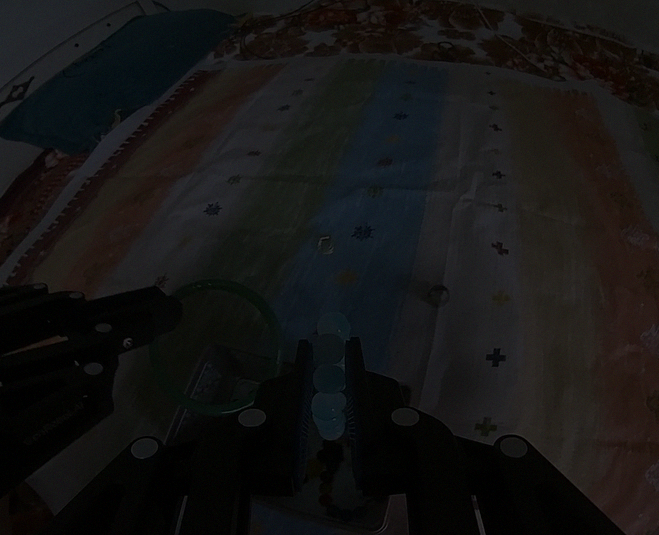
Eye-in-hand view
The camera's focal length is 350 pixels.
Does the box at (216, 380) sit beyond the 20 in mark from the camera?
No
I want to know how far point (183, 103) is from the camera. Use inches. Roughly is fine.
Around 25 in
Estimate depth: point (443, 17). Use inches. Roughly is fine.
Around 27 in
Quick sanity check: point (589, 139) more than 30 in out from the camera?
No
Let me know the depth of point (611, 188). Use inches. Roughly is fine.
Around 14 in
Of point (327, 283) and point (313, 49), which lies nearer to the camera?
Point (327, 283)
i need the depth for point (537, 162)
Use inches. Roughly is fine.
Around 15 in
